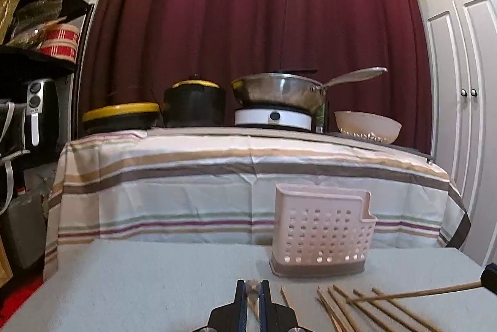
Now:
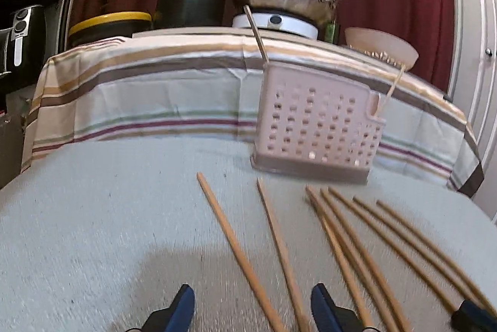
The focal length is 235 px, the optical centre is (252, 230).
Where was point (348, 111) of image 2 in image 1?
[345, 221]
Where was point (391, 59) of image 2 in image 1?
[378, 138]
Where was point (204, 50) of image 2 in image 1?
[217, 156]
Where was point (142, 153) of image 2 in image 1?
[178, 262]
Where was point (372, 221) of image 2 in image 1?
[369, 308]
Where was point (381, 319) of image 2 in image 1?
out of view
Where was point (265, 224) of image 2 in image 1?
hidden
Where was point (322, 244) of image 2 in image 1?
out of view
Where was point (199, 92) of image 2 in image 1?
[215, 196]
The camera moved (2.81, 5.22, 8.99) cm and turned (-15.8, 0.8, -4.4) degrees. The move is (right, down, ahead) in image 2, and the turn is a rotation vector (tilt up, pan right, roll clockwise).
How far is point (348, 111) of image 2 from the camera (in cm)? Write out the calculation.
In image 1: (345, 221)
Lens distortion: too large to triangulate
Depth ≈ 26.0 cm
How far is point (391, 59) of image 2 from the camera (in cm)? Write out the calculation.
In image 1: (378, 138)
Lens distortion: too large to triangulate
Depth ≈ 41.4 cm
